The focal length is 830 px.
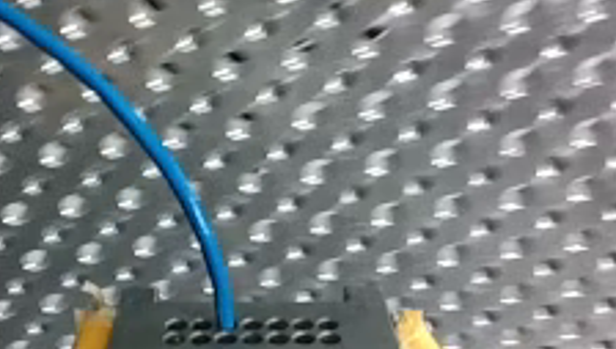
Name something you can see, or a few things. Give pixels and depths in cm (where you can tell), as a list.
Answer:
- blue cable (105, 89)
- worktop (543, 147): 25.8 cm

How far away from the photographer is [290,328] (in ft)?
0.39

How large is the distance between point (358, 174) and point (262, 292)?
0.06 meters

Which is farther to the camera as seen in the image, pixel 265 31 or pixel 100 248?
pixel 100 248

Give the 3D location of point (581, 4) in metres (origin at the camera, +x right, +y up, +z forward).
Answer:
(0.073, 0.045, 0.234)

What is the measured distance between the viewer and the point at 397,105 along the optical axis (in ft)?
0.82

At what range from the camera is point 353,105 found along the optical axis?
9.78 inches

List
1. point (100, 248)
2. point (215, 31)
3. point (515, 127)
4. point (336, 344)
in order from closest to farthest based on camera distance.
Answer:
point (336, 344) → point (215, 31) → point (515, 127) → point (100, 248)

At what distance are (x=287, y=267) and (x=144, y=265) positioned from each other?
49 millimetres

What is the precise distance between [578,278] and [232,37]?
0.477ft

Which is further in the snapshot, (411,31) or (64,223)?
(64,223)

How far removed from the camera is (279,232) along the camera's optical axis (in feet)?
0.90

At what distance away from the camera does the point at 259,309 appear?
122 mm

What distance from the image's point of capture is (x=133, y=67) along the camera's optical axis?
239mm

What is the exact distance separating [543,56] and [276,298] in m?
0.12

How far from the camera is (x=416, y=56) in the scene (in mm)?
240

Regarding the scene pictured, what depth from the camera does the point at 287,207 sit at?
26.8 centimetres

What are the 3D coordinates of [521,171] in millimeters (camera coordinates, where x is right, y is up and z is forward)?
(65, 1, 263)
